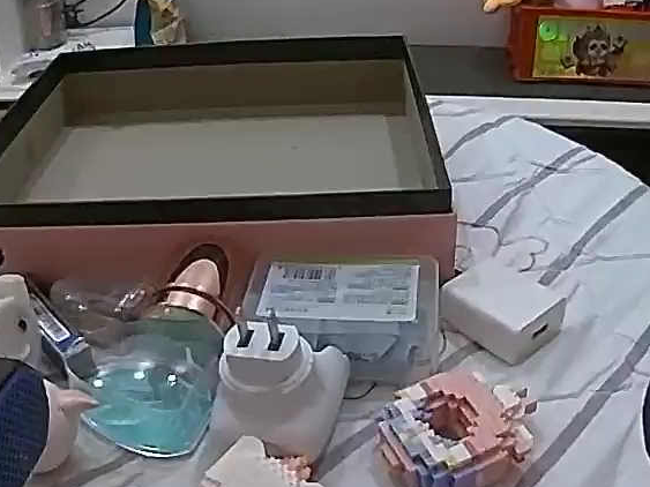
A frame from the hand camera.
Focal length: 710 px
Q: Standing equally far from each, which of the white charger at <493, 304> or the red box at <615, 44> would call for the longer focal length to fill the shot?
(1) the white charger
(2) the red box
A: 1
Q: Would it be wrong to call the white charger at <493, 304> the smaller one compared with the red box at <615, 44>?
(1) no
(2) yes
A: 1
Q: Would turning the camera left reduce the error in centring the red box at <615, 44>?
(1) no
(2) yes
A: 1
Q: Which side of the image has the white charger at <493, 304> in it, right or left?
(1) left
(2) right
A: 2
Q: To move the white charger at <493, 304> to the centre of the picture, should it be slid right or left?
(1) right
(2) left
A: 2
